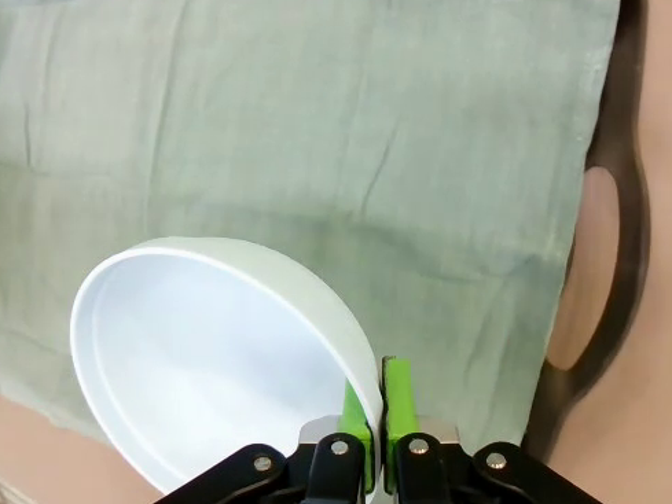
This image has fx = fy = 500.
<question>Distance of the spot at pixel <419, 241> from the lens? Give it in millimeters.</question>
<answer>209 millimeters.</answer>
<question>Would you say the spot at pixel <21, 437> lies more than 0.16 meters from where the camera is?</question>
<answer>Yep.</answer>
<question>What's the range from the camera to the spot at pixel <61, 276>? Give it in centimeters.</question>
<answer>27.5 centimeters.</answer>
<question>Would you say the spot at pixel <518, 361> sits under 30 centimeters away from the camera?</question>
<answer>Yep.</answer>
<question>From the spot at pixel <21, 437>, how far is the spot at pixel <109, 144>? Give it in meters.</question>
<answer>0.268 meters.</answer>
